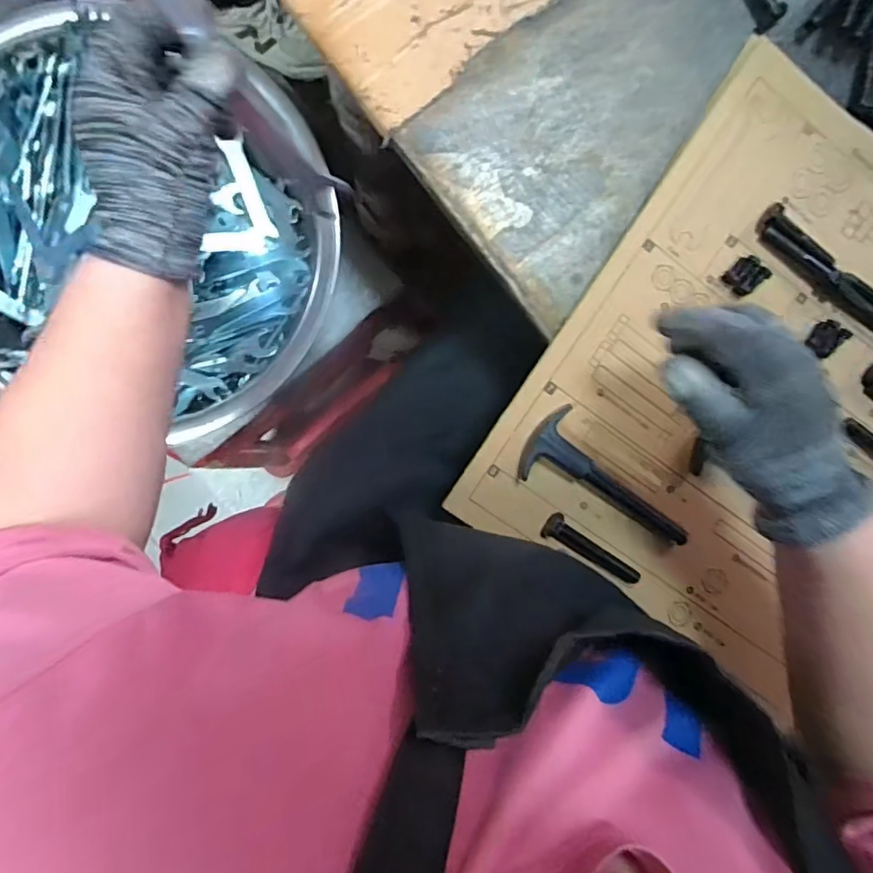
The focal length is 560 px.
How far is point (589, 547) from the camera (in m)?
0.38
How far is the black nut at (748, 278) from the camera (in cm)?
38.5
